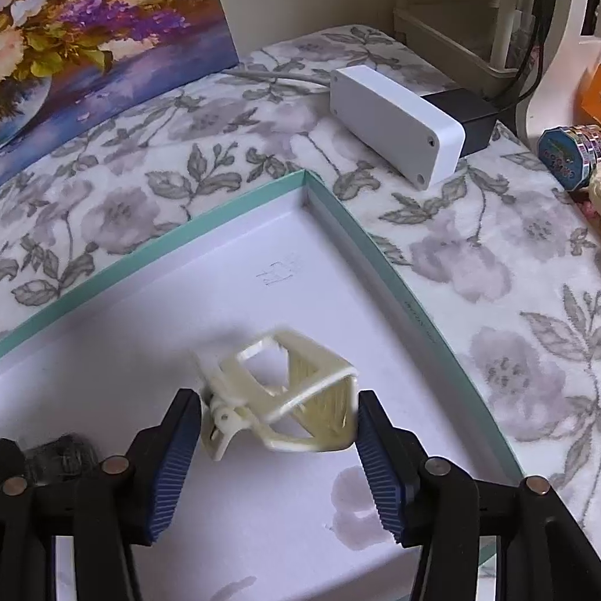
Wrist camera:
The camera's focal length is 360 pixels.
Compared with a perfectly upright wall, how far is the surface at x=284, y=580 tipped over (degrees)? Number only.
89
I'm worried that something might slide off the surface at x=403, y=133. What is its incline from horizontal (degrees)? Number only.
83
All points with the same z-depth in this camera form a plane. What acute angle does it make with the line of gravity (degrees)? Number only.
64
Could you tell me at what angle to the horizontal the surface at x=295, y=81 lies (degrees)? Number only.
0
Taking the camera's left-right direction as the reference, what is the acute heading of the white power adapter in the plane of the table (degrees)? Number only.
56
